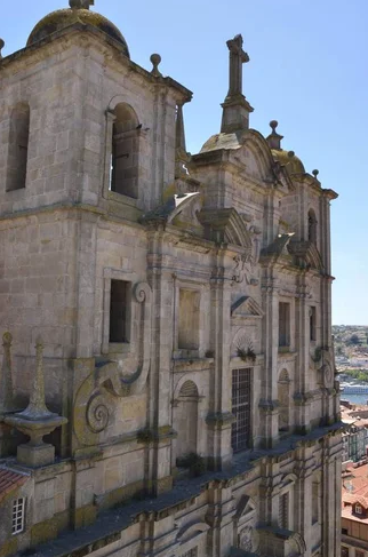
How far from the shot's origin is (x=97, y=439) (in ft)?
40.8

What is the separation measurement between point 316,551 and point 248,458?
932 cm

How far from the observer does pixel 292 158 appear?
2654cm

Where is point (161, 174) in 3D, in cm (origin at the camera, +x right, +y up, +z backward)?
(-66, 309, -1535)

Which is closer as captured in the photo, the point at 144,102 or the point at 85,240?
the point at 85,240

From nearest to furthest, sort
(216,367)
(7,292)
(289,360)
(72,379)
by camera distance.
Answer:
(72,379)
(7,292)
(216,367)
(289,360)

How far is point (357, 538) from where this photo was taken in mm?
46112

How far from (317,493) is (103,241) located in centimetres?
1974

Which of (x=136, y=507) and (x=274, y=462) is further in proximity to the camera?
(x=274, y=462)

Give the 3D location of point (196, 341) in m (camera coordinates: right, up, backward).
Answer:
(0.40, -2.07, -17.10)

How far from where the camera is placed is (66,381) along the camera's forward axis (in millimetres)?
11764

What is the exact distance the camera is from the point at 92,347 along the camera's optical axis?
1232cm

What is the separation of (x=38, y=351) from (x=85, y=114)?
5.82 m

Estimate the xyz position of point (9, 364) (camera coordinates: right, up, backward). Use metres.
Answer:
(-4.12, -2.03, -12.25)

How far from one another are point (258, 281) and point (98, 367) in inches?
413

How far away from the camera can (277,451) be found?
21179 millimetres

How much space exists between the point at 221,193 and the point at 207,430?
8341 mm

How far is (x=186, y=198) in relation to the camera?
1530 cm

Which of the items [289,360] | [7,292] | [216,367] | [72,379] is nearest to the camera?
[72,379]

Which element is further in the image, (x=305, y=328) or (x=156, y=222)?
(x=305, y=328)

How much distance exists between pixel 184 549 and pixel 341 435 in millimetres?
15290

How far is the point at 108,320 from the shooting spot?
1305 cm

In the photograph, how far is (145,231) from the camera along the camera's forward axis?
1451cm
